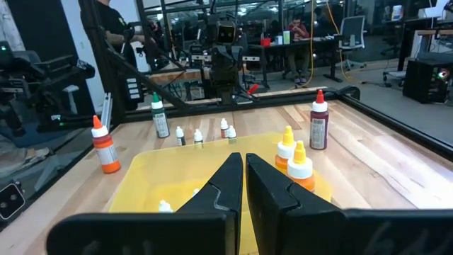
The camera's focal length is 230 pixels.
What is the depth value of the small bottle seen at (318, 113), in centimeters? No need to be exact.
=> Roughly 44 centimeters.
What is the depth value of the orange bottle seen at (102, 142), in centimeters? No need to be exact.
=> Roughly 44 centimeters.
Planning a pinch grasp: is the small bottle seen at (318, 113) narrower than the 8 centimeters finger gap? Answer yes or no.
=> yes
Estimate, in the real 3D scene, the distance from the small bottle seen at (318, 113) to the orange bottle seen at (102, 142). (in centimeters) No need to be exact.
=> Roughly 42 centimeters.
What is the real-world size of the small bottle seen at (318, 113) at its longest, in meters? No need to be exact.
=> Maybe 0.12 meters.
